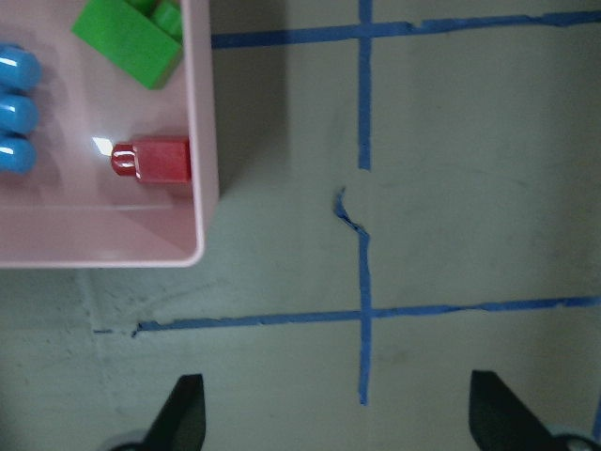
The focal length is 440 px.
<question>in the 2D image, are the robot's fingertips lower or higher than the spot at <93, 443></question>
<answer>higher</answer>
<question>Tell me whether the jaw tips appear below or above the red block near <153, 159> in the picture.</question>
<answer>below</answer>
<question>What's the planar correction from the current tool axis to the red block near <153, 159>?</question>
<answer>left by 120 millimeters; up by 88 millimeters</answer>
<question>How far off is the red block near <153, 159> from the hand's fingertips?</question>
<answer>224 millimeters</answer>
